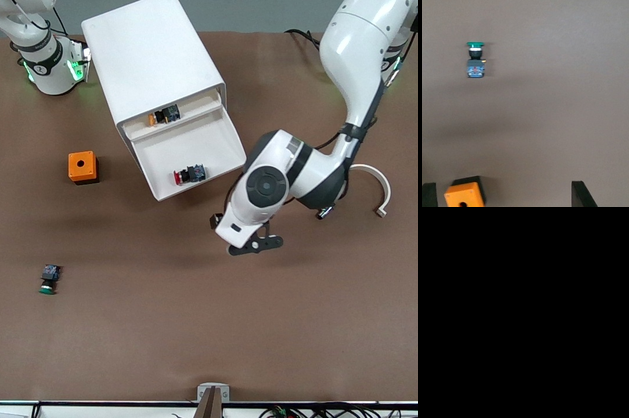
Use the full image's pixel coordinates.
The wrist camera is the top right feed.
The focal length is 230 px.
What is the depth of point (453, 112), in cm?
56.3
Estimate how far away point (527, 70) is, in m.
0.531
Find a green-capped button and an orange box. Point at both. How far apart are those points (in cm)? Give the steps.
Green-capped button: at (475, 60), depth ≈ 50.9 cm
Orange box: at (464, 201), depth ≈ 54.0 cm
Difference across the image ≈ 32.9 cm
Depth difference = 54.0 - 50.9 = 3.1 cm
Straight-line distance = sqrt(difference across the image^2 + depth difference^2) = sqrt(32.9^2 + 3.1^2) = 33.0 cm
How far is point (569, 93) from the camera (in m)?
0.535
